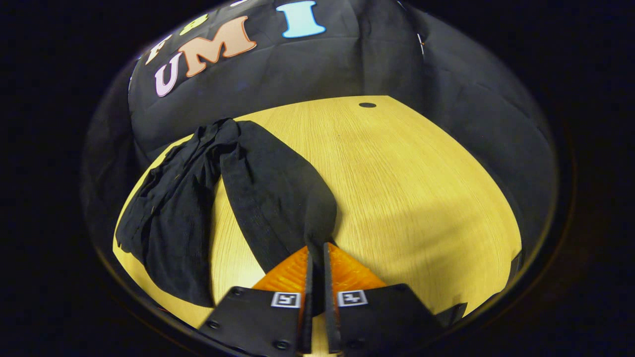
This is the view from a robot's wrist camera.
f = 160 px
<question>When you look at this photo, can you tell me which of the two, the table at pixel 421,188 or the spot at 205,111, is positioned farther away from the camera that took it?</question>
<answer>It's the spot at 205,111.</answer>
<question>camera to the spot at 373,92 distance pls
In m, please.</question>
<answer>0.497 meters.</answer>
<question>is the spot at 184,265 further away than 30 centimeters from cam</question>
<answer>No</answer>
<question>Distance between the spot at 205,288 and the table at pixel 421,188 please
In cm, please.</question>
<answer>About 30.2 centimeters apart.</answer>
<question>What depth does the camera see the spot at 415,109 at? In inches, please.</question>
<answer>20.7 inches.</answer>
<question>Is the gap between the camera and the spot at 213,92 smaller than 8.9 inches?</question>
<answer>No</answer>
